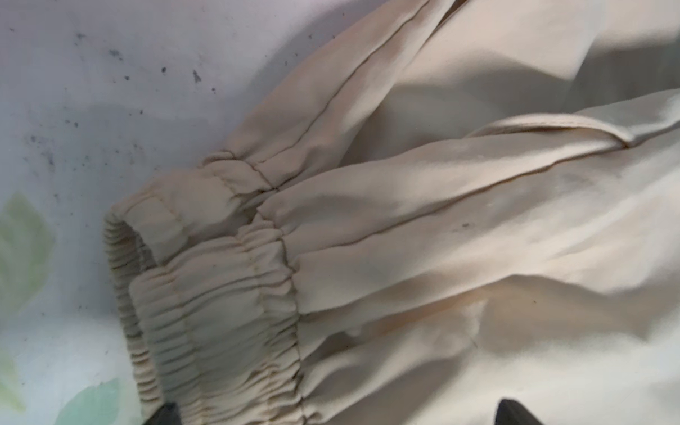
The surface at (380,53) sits 133 mm from the camera.
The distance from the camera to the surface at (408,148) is 145 mm.
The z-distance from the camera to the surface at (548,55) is 165 mm.
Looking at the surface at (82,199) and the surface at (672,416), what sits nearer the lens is the surface at (82,199).
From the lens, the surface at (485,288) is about 149 mm away.
